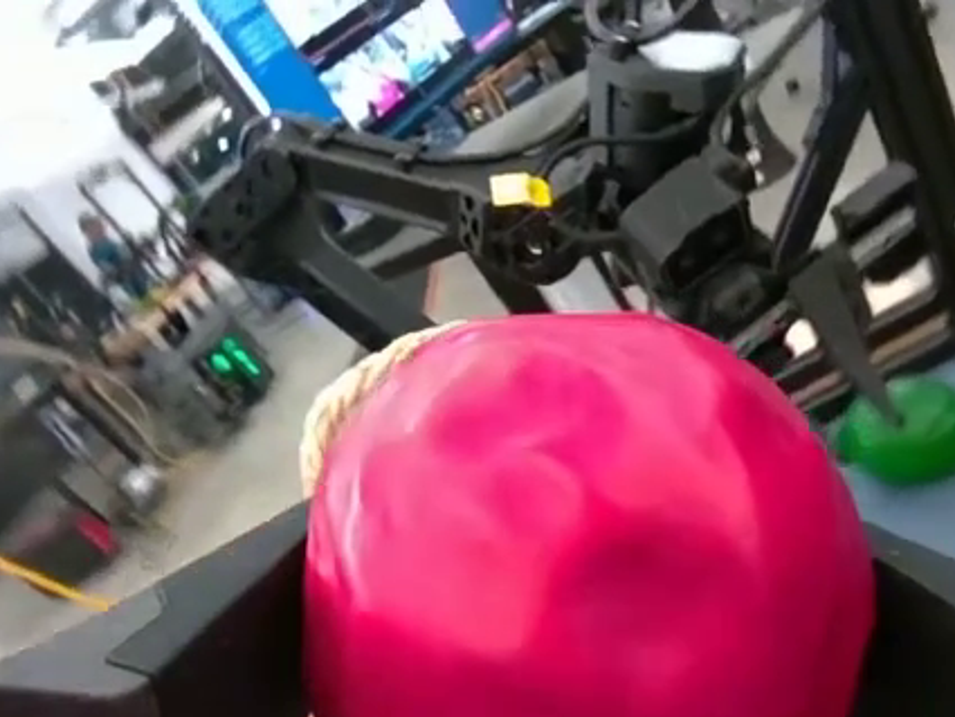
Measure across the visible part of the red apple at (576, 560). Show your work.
True span ≈ 6.1 cm
Endpoints: (306, 560), (870, 560)
Apparent span = 870 − 306 = 564 px
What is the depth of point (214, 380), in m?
4.883
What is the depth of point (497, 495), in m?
0.070
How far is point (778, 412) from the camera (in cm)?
8.1
